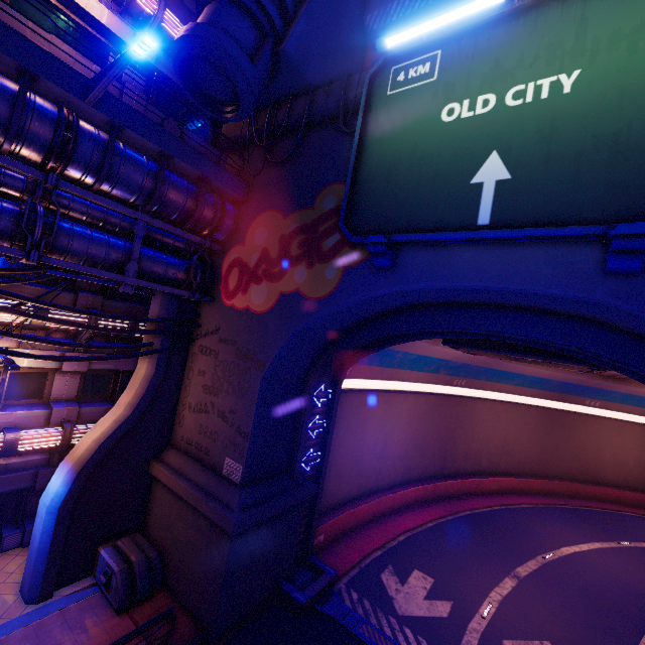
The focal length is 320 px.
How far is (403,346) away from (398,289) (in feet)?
26.9

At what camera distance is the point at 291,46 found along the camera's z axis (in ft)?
33.4

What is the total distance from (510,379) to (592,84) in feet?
81.7

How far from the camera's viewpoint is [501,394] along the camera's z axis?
1120 inches

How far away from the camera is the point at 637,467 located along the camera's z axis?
3106cm

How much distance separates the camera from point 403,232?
839cm

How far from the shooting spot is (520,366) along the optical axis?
24484 millimetres

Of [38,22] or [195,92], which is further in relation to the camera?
[38,22]

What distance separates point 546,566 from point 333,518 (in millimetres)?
12659

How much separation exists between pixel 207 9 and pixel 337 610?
20.9 meters

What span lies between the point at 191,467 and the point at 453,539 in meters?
16.1

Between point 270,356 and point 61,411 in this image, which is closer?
point 270,356

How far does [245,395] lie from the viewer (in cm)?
1166

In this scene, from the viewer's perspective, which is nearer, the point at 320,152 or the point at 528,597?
the point at 320,152

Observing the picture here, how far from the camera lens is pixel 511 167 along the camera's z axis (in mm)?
7148

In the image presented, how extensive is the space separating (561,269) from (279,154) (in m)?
10.3

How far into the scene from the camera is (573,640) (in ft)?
43.2

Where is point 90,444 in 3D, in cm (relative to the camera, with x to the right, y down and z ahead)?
(-813, 428, 1128)

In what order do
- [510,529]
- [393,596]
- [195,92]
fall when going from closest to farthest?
[195,92]
[393,596]
[510,529]

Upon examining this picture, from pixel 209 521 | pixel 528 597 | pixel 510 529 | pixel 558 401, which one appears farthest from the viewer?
pixel 558 401

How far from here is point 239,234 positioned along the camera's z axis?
1322 cm

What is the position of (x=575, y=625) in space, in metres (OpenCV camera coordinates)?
(11.03, 13.18, 14.03)

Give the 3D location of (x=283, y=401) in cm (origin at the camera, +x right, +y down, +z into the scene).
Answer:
(-149, 305, 1242)
